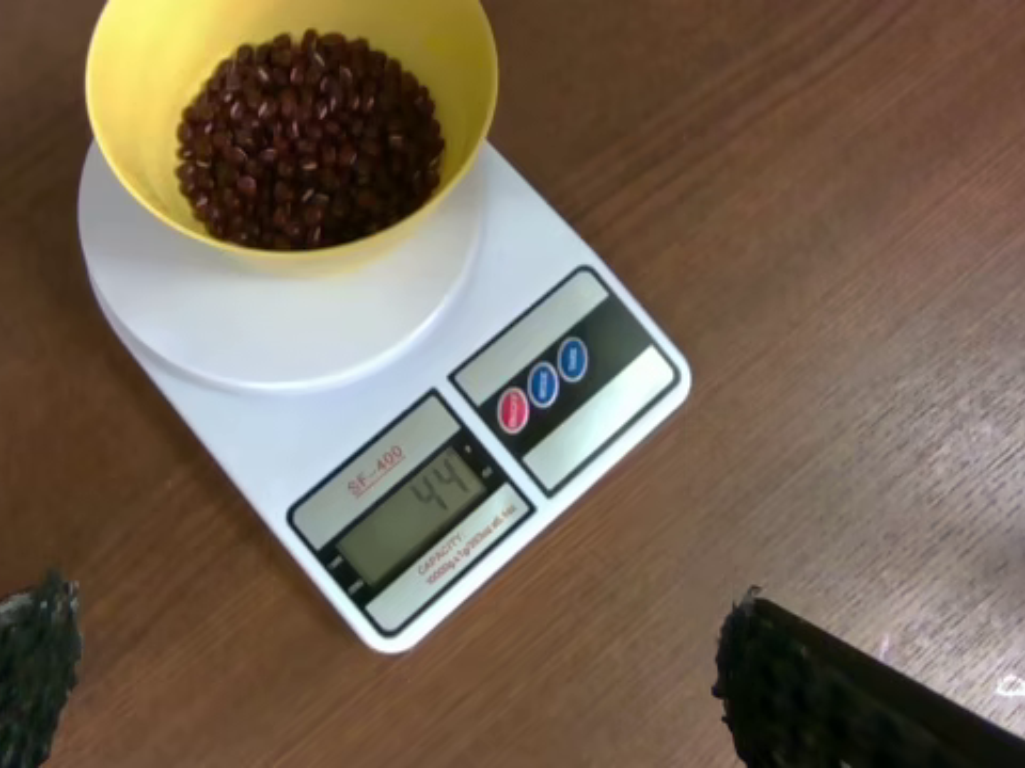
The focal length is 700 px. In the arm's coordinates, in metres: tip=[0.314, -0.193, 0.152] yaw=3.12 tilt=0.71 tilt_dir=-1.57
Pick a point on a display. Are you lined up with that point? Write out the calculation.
Display: pixel (421, 508)
Going straight down, the gripper lands at: (415, 590)
Gap right in the image ≈ 0.001 m
Gap up in the image ≈ 0.027 m
Image right, in the arm's axes = (cos(yaw), sin(yaw)) = (cos(3.12), sin(3.12)) = (-1.000, 0.022)
Image up, in the arm's axes = (-sin(yaw), cos(yaw)) = (-0.022, -1.000)
Move = gap right × image right + gap up × image up = 0.001 × (-1.000, 0.022) + 0.027 × (-0.022, -1.000) = (-0.002, -0.027) m
Target = tip + move = (0.314, -0.193) + (-0.002, -0.027) = (0.312, -0.220) m
Length of the move = √((-0.002)² + (-0.027)²) = 0.027 m
Lined up (within 0.02 m)? 0.027 ≥ 0.02, so no
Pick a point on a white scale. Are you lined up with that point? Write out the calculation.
White scale: pixel (413, 395)
Going straight down, the gripper lands at: (415, 590)
Gap right in the image ≈ -0.001 m
Gap up in the image ≈ 0.066 m
Image right, in the arm's axes = (cos(yaw), sin(yaw)) = (cos(3.12), sin(3.12)) = (-1.000, 0.022)
Image up, in the arm's axes = (-sin(yaw), cos(yaw)) = (-0.022, -1.000)
Move = gap right × image right + gap up × image up = -0.001 × (-1.000, 0.022) + 0.066 × (-0.022, -1.000) = (0.000, -0.066) m
Target = tip + move = (0.314, -0.193) + (0.000, -0.066) = (0.314, -0.259) m
Length of the move = √(0.000² + (-0.066)²) = 0.066 m
Lined up (within 0.02 m)? 0.066 ≥ 0.02, so no
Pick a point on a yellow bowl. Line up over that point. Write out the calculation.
Yellow bowl: pixel (161, 39)
Going straight down, the gripper lands at: (415, 590)
Gap right in the image ≈ -0.082 m
Gap up in the image ≈ 0.169 m
Image right, in the arm's axes = (cos(yaw), sin(yaw)) = (cos(3.12), sin(3.12)) = (-1.000, 0.022)
Image up, in the arm's axes = (-sin(yaw), cos(yaw)) = (-0.022, -1.000)
Move = gap right × image right + gap up × image up = -0.082 × (-1.000, 0.022) + 0.169 × (-0.022, -1.000) = (0.078, -0.171) m
Target = tip + move = (0.314, -0.193) + (0.078, -0.171) = (0.392, -0.364) m
Length of the move = √(0.078² + (-0.171)²) = 0.188 m
Already lined up (within 0.02 m)? 0.188 ≥ 0.02, so no
